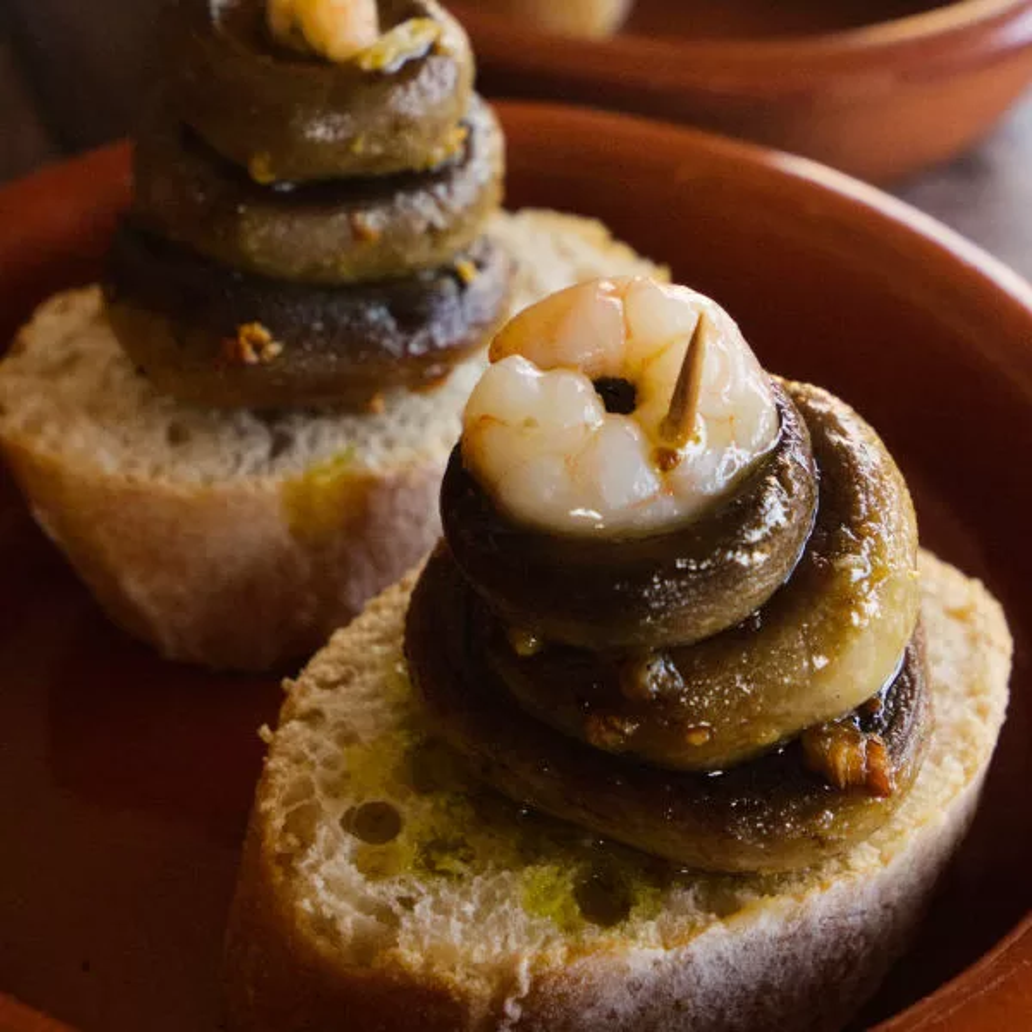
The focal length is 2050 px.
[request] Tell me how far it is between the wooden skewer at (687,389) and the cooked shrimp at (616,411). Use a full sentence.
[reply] The real-world distance between the wooden skewer at (687,389) and the cooked shrimp at (616,411) is approximately 12 millimeters.
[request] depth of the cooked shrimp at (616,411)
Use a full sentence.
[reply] The range from the camera to the cooked shrimp at (616,411) is 201 millimeters.
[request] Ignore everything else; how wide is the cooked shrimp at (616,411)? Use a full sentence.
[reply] The estimated width of the cooked shrimp at (616,411) is 30 millimeters.
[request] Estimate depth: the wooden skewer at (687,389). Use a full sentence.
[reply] The estimated depth of the wooden skewer at (687,389) from the camera is 191 millimeters.
